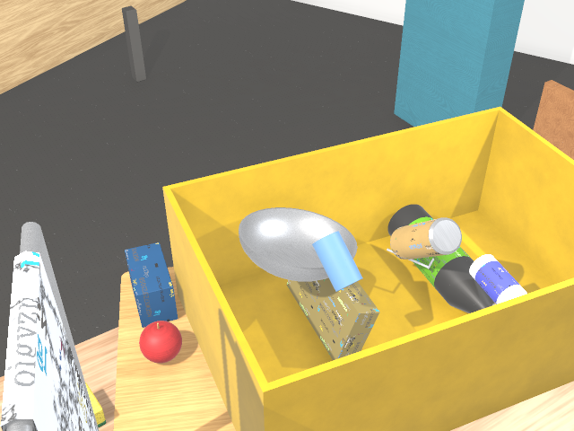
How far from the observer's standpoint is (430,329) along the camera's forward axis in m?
0.788

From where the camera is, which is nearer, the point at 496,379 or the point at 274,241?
the point at 496,379

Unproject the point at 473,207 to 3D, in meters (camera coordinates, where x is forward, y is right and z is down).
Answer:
(1.308, 0.353, -0.014)

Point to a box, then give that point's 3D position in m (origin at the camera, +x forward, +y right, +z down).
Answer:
(151, 284), at (1.061, -0.209, 0.106)

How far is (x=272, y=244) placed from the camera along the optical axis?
3.485ft

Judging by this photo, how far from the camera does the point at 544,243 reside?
115.9 cm

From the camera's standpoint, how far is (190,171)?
2.946 meters

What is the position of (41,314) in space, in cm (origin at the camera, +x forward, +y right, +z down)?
(53.7, -19.1, 7.7)

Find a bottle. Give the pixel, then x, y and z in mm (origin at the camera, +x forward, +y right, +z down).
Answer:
(495,279), at (983, 297, 91)

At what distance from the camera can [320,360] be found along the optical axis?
1.030 m

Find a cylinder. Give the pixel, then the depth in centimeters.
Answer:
(337,260), 91.2 centimeters

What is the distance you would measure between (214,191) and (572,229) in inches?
22.24

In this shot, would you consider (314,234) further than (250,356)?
Yes

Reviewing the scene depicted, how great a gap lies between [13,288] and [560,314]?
65.6 centimetres

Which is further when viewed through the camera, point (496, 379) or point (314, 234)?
point (314, 234)

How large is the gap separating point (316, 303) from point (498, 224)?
0.420 metres

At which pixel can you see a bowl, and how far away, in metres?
[290, 241], 1.076 metres

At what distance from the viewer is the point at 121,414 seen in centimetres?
95.9

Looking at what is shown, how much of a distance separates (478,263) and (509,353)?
16.8 centimetres

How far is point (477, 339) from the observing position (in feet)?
2.723

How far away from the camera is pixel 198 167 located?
2967mm
